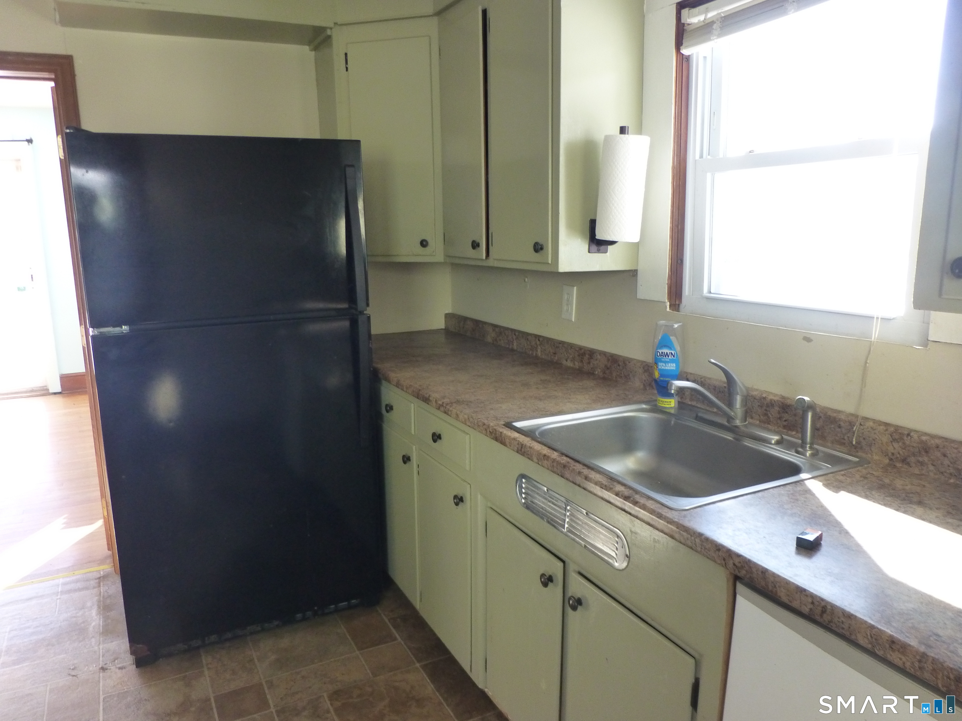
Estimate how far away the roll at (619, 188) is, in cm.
191.7
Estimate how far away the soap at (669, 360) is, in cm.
185.8
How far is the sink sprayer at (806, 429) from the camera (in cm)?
147.7
